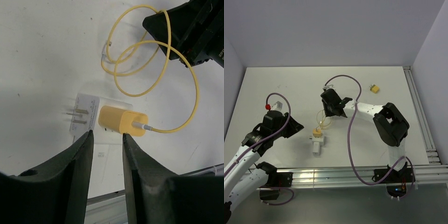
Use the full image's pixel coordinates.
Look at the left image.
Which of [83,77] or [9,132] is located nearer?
[9,132]

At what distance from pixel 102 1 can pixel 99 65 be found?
0.090m

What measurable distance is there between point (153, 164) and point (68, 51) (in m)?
0.223

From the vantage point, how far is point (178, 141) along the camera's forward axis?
18.67 inches

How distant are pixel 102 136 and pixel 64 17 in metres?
0.162

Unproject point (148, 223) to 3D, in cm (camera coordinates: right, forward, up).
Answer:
(1.0, 5.5, -3.1)

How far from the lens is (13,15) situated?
0.733 feet

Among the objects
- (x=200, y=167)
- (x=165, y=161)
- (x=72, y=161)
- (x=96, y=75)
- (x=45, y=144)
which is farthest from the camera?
(x=200, y=167)

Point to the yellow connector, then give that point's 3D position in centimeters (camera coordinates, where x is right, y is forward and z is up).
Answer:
[121, 122], at (1.1, 21.6, -1.1)

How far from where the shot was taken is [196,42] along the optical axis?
227 mm

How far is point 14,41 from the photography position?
229 mm

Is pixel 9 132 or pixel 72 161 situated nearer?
pixel 72 161

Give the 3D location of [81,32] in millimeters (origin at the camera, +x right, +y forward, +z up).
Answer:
(-42, 276, 109)

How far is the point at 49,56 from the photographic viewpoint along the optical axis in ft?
0.839

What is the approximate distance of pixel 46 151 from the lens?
277mm

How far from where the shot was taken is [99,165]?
1.112 ft

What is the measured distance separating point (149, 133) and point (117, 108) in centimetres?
19.4

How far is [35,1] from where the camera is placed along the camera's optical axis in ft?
0.768

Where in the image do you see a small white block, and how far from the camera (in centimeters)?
[83, 118], 26.6 centimeters
